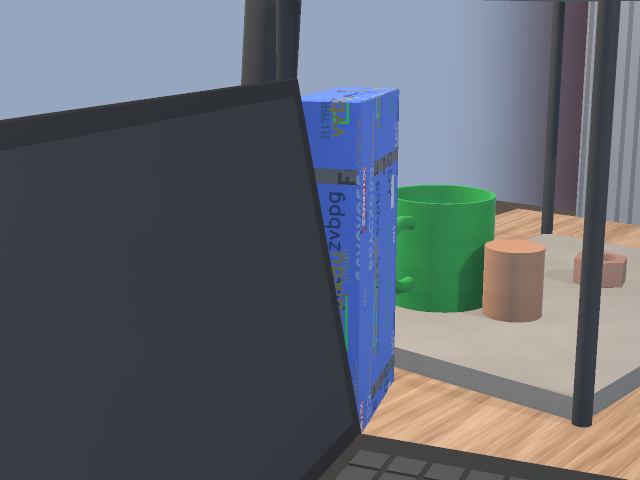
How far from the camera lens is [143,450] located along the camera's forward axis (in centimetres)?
33.8

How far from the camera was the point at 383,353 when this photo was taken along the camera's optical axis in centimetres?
58.1

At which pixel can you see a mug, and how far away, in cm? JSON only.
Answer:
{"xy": [442, 246], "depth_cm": 70.2}

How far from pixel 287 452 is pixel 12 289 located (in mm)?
185

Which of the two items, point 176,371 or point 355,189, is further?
point 355,189

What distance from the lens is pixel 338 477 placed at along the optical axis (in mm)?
462

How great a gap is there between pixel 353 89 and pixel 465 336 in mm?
196

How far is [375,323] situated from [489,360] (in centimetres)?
10.1

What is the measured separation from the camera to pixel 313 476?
1.502 ft

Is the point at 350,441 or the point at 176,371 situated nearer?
the point at 176,371

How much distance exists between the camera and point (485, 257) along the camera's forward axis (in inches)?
27.54

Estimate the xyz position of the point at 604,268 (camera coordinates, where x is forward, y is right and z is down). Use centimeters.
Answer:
(77.4, 22.6, 2.3)

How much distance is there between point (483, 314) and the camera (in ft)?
2.325

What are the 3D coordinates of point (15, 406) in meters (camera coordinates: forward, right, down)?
(0.284, -0.089, 0.048)

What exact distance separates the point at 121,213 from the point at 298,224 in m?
0.142

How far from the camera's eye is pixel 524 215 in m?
1.128

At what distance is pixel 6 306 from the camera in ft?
0.933

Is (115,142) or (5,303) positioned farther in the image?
(115,142)
